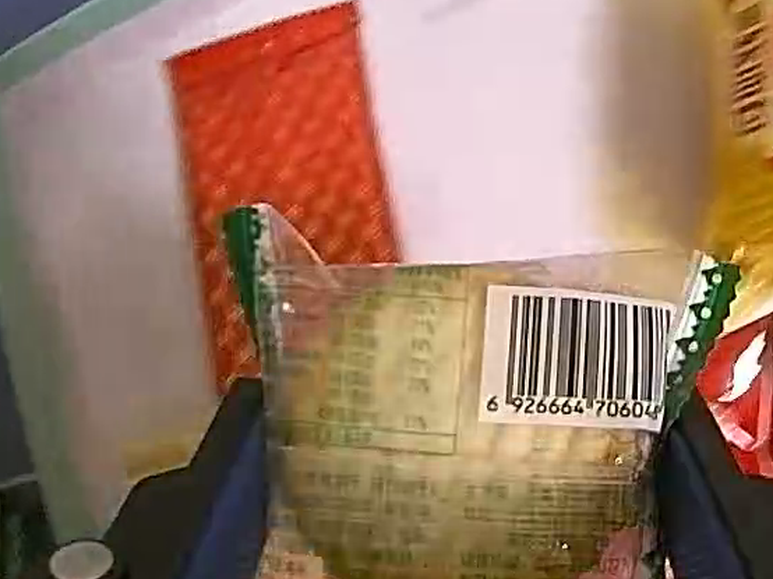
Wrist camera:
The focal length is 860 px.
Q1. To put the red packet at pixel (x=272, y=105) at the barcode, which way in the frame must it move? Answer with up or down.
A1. Down.

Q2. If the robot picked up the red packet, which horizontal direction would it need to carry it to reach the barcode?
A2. Right.

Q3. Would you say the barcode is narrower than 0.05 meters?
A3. Yes.

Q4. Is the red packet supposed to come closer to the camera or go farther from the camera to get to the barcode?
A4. Closer.

